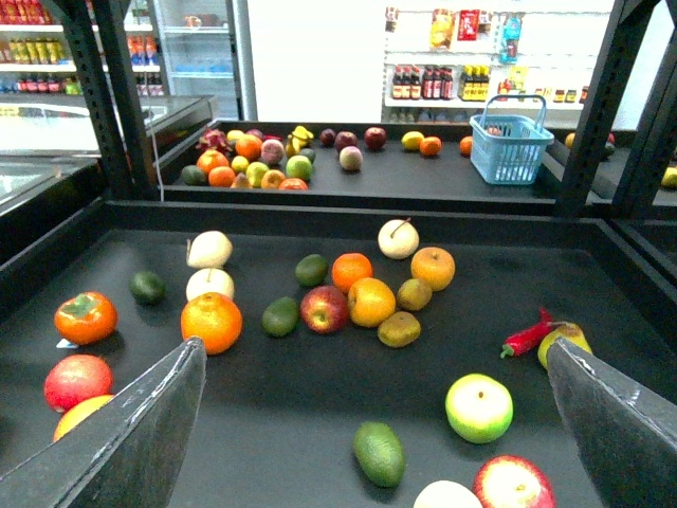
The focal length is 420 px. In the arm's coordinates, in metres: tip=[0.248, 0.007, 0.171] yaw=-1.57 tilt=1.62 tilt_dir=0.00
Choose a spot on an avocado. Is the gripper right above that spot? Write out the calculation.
Avocado: pixel (380, 452)
Where the gripper would land: below the image
Error right in the image ≈ 0.034 m
Error up in the image ≈ 0.254 m
Image right, in the arm's axes = (cos(yaw), sin(yaw)) = (cos(-1.57), sin(-1.57)) = (0.001, -1.000)
Image up, in the arm's axes = (-sin(yaw), cos(yaw)) = (1.000, 0.001)
Move = error right · image right + error up · image up = 0.034 · (0.001, -1.000) + 0.254 · (1.000, 0.001) = (0.254, -0.034) m
Goal = tip + move = (0.248, 0.007) + (0.254, -0.034) = (0.502, -0.027) m
Length of the move = √(0.254² + (-0.034)²) = 0.256 m
Lined up (within 0.02 m)? 0.256 ≥ 0.02, so no
